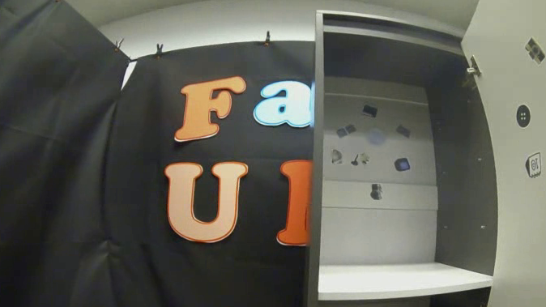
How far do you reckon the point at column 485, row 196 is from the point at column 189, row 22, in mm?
1541

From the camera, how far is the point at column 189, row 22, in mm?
1228

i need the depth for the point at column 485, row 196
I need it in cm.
39.5

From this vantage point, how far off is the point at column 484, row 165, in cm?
41.4

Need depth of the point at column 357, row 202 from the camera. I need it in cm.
63.9

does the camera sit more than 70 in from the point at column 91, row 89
No.

